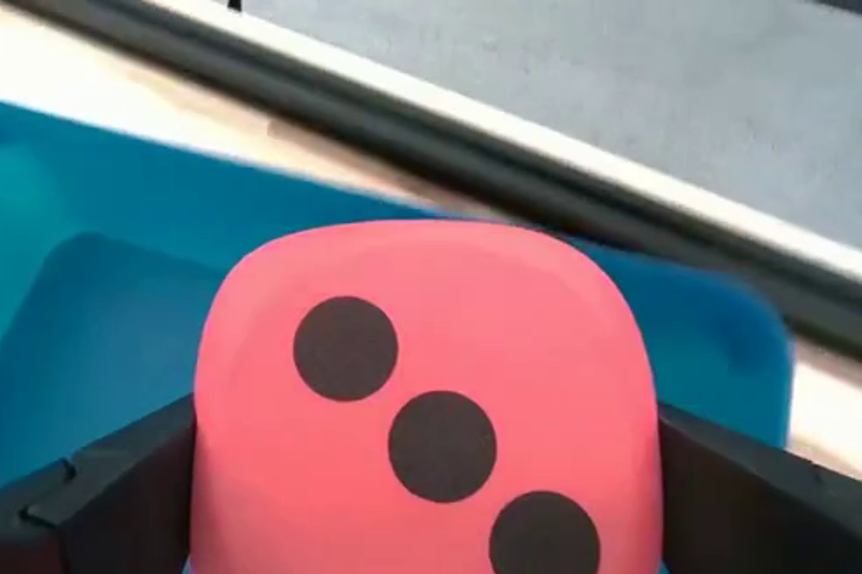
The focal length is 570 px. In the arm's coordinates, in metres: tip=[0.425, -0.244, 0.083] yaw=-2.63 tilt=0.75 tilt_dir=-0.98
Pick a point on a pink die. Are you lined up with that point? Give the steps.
Pink die: at (428, 447)
Where the gripper would land, going straight down: (420, 412)
Gap right in the image ≈ 0.000 m
Gap up in the image ≈ -0.010 m
Image right, in the arm's axes = (cos(yaw), sin(yaw)) = (cos(-2.63), sin(-2.63)) = (-0.872, -0.490)
Image up, in the arm's axes = (-sin(yaw), cos(yaw)) = (0.490, -0.872)
Move = gap right × image right + gap up × image up = 0.000 × (-0.872, -0.490) + (-0.010) × (0.490, -0.872) = (-0.005, 0.009) m
Target = tip + move = (0.425, -0.244) + (-0.005, 0.009) = (0.420, -0.235) m
Distance to move = √((-0.005)² + 0.009²) = 0.010 m
Lined up (within 0.02 m)? 0.010 < 0.02, so yes
